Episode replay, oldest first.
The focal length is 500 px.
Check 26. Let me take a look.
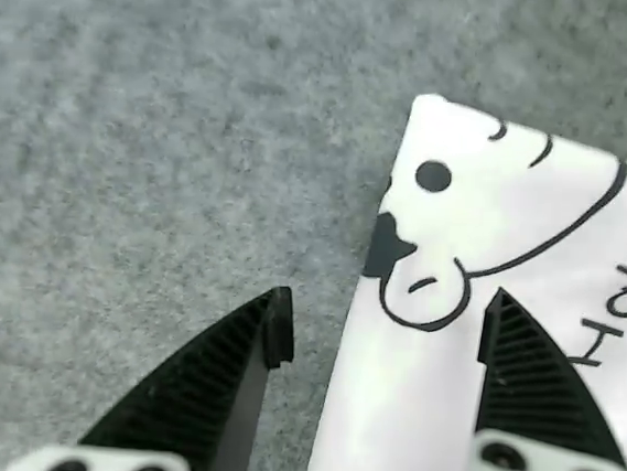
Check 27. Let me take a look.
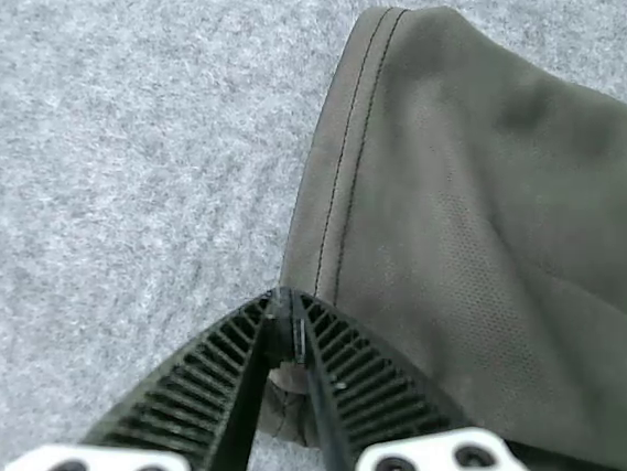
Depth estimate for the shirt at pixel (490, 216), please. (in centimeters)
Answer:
around 16.5 centimetres
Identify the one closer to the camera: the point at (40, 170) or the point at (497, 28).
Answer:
the point at (40, 170)
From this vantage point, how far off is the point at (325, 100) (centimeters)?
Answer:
around 17.1 centimetres
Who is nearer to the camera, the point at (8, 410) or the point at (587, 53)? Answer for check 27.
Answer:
the point at (8, 410)
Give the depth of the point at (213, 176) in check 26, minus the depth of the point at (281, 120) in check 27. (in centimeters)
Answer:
-2.9 centimetres
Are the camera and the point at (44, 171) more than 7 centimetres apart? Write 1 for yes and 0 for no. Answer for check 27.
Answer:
1
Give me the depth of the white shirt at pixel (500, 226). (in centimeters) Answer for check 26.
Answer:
around 16.1 centimetres
